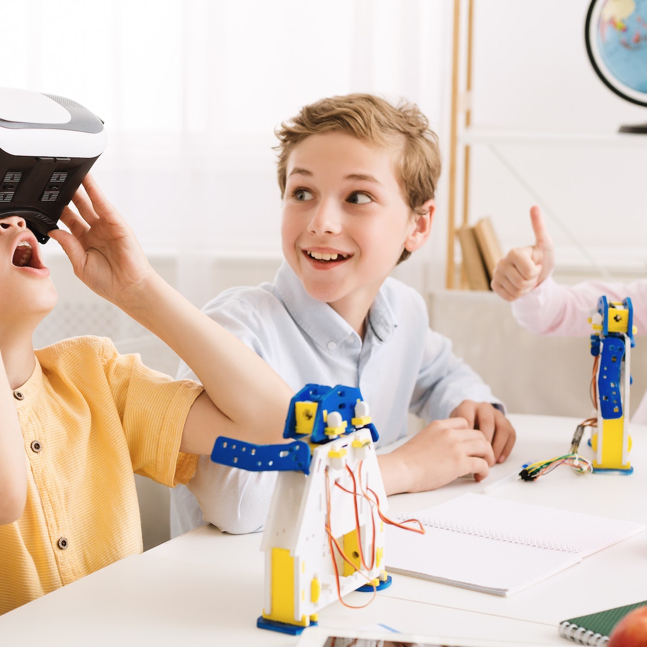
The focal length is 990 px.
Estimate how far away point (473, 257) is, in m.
2.211
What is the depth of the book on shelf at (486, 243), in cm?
218.4
